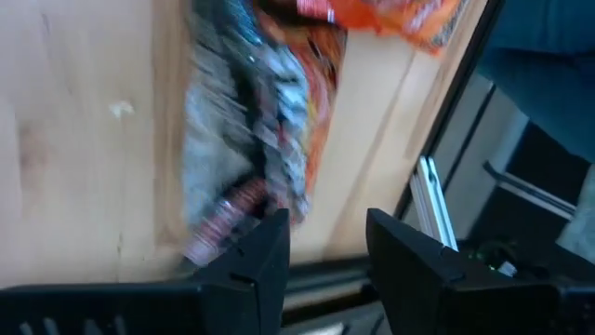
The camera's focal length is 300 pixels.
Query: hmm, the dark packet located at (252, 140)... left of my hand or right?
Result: left
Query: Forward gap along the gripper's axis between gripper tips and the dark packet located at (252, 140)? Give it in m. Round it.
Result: 0.07 m
